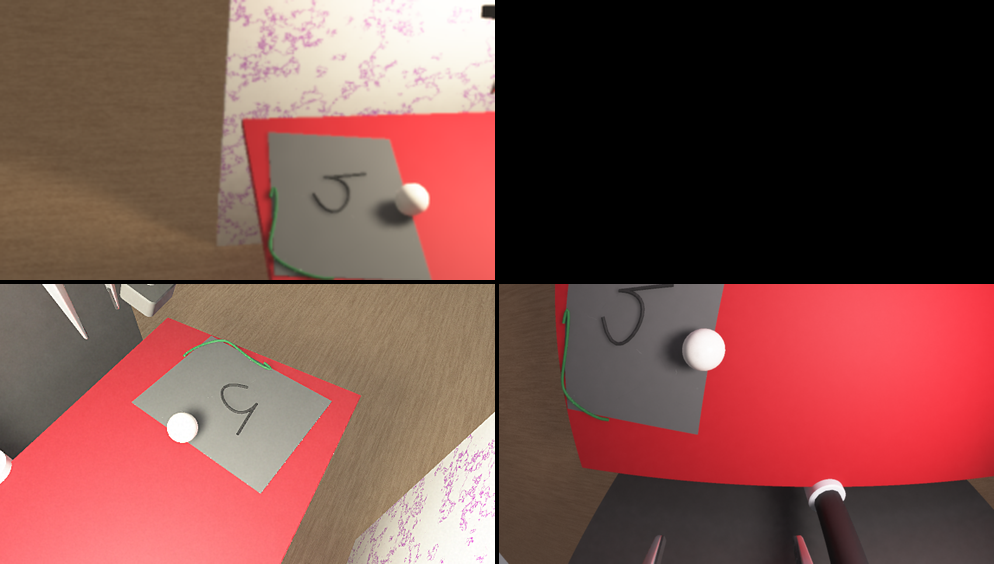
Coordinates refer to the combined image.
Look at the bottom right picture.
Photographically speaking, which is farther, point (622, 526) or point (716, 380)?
point (622, 526)

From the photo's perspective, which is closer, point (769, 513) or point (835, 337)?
point (835, 337)

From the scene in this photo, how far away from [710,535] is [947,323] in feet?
2.440

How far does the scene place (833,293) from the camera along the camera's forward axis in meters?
0.361

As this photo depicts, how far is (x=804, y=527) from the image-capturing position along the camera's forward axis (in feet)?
2.064

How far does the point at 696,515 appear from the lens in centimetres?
64.2

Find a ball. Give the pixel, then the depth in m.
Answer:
(703, 349), 0.338 m

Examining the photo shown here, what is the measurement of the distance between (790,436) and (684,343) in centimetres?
26.5

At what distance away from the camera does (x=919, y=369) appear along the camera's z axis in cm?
41.9

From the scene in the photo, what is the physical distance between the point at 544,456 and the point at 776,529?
2083 millimetres

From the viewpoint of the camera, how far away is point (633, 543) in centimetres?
52.2

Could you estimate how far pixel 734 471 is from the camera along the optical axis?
519 millimetres

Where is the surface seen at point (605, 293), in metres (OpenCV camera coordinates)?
(-0.247, -0.230, 0.346)

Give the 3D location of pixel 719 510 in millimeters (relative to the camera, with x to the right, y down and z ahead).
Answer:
(-76, 243, 667)

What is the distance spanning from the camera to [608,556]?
18.63 inches

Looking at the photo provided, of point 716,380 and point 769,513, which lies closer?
point 716,380

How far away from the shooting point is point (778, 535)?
60.0 cm

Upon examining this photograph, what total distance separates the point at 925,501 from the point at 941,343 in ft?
2.019
